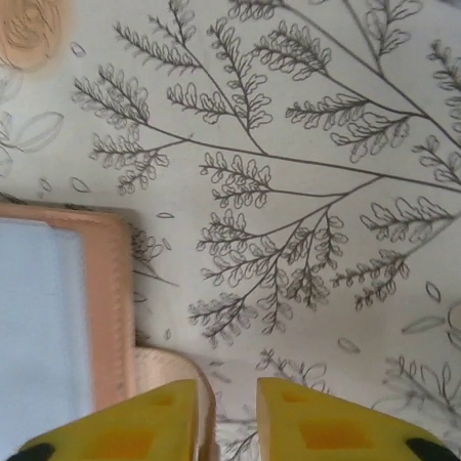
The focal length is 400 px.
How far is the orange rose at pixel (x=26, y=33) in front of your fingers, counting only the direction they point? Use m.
0.059 meters
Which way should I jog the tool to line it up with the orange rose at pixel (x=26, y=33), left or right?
left
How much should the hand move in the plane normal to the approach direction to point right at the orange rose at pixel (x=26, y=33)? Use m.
0.057 meters left, then 0.079 meters up
